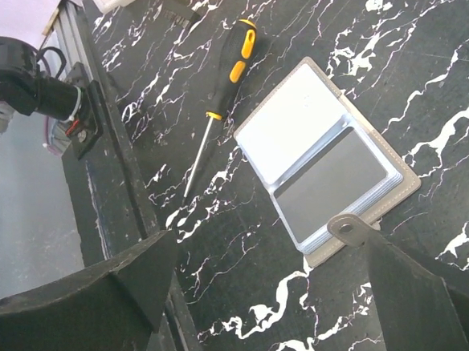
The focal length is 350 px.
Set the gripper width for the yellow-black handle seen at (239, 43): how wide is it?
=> 2.7cm
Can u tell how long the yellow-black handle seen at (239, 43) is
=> 10.2cm
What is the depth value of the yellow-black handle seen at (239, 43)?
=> 34.4cm
